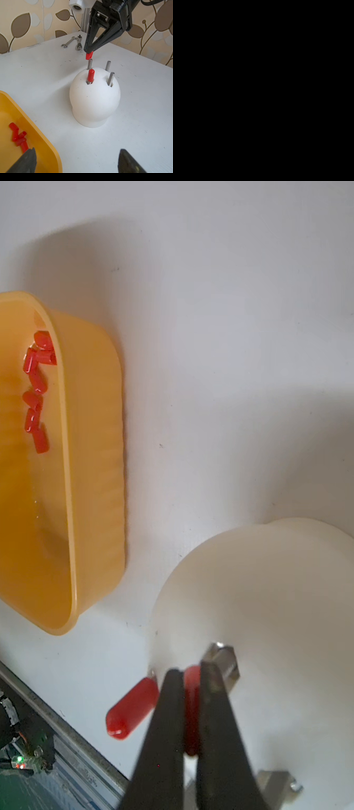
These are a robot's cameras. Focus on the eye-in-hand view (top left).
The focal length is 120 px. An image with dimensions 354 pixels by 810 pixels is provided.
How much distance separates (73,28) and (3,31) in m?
0.422

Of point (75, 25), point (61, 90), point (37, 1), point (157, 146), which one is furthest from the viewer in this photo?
point (75, 25)

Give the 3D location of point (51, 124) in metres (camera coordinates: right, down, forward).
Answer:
(-0.086, 0.085, 0.276)

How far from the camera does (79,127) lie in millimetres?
282

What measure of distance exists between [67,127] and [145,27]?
2.034 ft

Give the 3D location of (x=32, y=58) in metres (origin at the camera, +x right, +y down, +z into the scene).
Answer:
(-0.224, -0.106, 0.465)

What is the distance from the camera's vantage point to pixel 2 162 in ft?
0.660

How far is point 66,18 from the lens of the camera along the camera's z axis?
0.677 meters

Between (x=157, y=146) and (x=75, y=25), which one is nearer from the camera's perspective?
(x=157, y=146)

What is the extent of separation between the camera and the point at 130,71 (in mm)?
499

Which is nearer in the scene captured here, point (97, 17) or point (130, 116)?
point (97, 17)

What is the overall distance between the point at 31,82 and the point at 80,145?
242 millimetres

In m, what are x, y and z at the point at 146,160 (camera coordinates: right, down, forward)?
(0.124, 0.145, 0.253)

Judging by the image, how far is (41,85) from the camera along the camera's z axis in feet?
1.194

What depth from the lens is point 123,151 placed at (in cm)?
9.0

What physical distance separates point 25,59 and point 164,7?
641 millimetres

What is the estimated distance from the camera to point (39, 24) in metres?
0.560

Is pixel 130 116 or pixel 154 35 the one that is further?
pixel 154 35

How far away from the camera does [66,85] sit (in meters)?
0.382

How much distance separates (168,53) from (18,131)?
0.708 m

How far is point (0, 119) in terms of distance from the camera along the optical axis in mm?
257

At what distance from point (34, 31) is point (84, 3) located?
1.223 ft

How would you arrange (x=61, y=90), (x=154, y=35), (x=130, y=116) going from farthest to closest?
(x=154, y=35), (x=61, y=90), (x=130, y=116)
